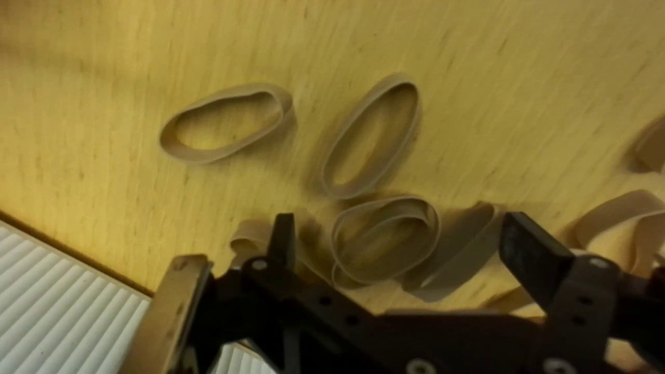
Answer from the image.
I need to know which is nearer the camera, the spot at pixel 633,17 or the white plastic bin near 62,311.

the spot at pixel 633,17

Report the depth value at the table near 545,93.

14 centimeters

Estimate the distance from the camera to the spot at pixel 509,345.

8 centimeters

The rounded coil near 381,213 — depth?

17 centimeters

